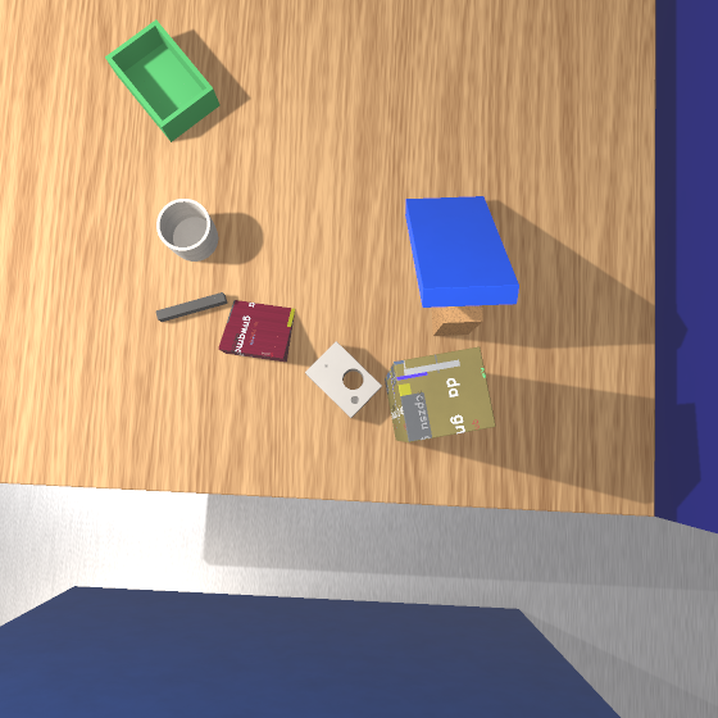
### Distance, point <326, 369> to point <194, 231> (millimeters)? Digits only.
296

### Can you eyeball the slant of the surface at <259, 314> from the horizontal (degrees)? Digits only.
32

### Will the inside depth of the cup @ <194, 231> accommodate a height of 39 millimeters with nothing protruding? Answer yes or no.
yes

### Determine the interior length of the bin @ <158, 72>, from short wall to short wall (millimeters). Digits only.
126

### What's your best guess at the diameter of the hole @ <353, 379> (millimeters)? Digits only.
30

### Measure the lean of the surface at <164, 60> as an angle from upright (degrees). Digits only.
90

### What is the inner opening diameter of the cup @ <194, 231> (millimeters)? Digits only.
67

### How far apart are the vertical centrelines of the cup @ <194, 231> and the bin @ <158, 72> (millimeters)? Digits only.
242

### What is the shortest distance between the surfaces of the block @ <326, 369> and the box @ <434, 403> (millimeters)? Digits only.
7

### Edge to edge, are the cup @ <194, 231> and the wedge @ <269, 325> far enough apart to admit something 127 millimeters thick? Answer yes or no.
no

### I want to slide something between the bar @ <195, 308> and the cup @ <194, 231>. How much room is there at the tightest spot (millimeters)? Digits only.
60

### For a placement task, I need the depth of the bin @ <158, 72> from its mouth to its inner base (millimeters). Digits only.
44

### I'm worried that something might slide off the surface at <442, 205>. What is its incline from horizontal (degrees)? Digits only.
45

